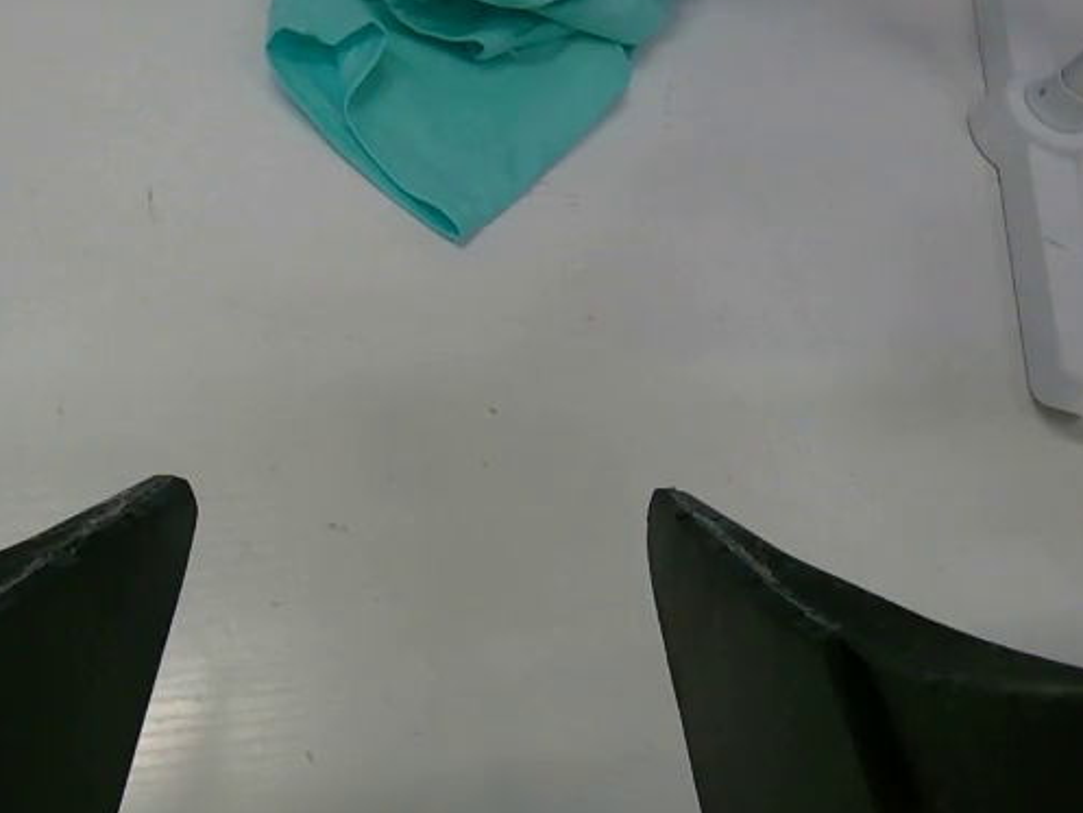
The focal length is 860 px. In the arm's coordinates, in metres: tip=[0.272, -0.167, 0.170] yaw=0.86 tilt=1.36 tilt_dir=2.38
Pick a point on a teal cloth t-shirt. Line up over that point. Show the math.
Teal cloth t-shirt: at (460, 20)
Going straight down, the gripper lands at: (319, 664)
Gap right in the image ≈ 0.040 m
Gap up in the image ≈ 0.288 m
Image right, in the arm's axes = (cos(yaw), sin(yaw)) = (cos(0.86), sin(0.86)) = (0.652, 0.758)
Image up, in the arm's axes = (-sin(yaw), cos(yaw)) = (-0.758, 0.652)
Move = gap right × image right + gap up × image up = 0.040 × (0.652, 0.758) + 0.288 × (-0.758, 0.652) = (-0.192, 0.218) m
Target = tip + move = (0.272, -0.167) + (-0.192, 0.218) = (0.080, 0.051) m
Length of the move = √((-0.192)² + 0.218²) = 0.290 m
Lined up already (within 0.02 m)? 0.290 ≥ 0.02, so no
